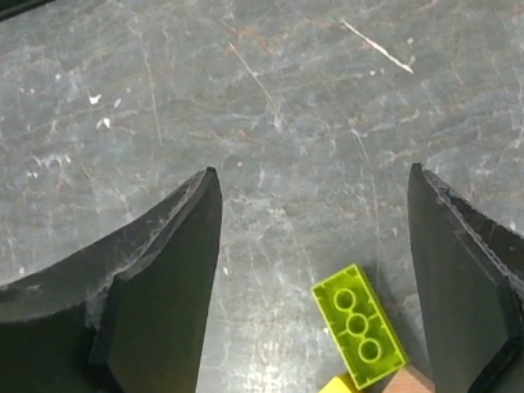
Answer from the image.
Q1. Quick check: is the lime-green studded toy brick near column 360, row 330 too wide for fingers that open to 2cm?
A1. Yes.

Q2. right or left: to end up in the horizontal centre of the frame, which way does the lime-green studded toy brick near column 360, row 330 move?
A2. left

